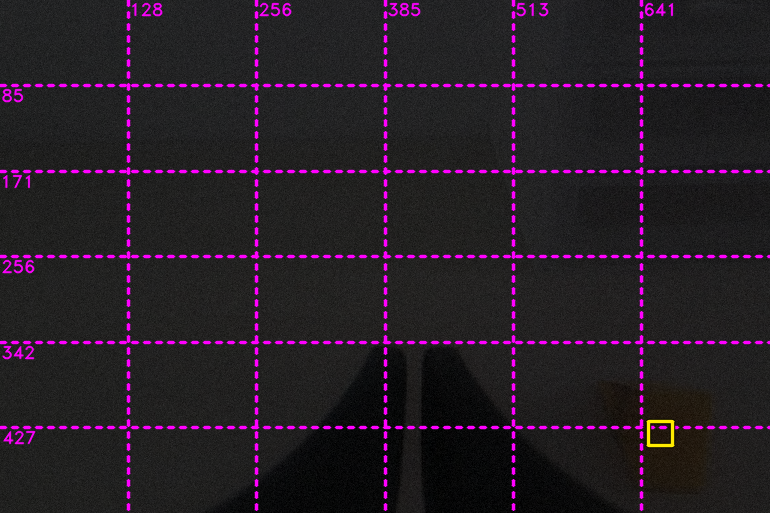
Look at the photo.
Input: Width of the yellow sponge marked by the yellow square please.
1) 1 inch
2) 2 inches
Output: 2) 2 inches
